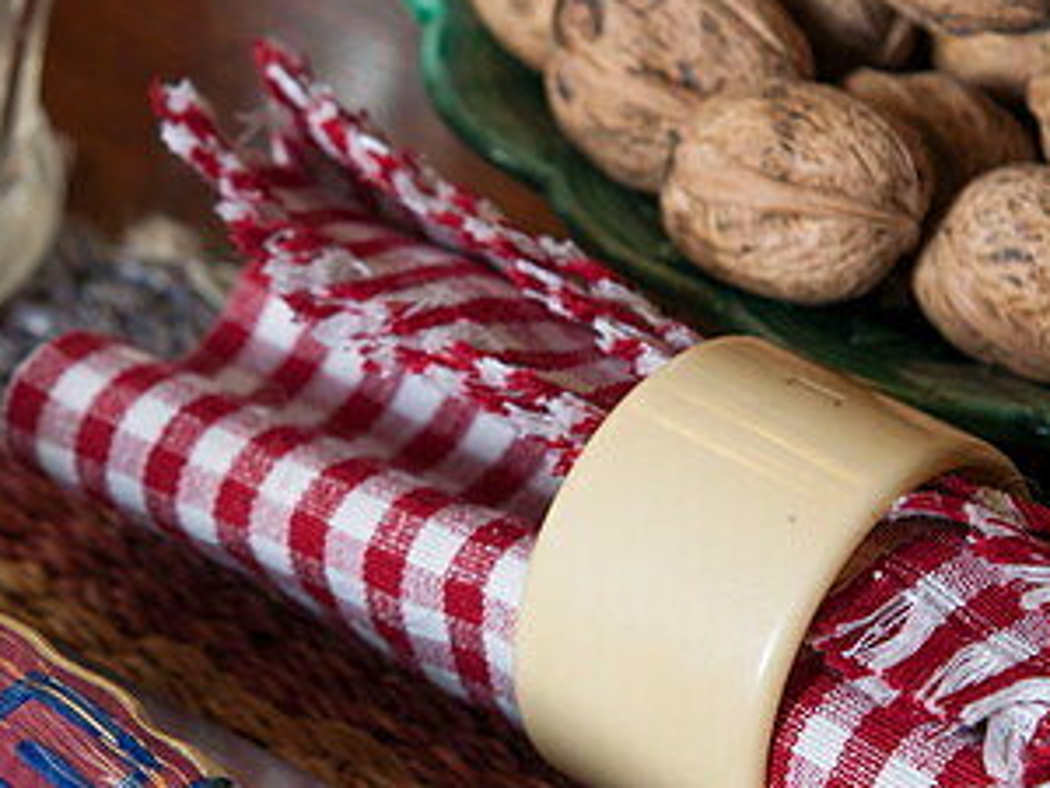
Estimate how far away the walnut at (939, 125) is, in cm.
56.1
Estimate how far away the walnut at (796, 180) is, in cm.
53.6
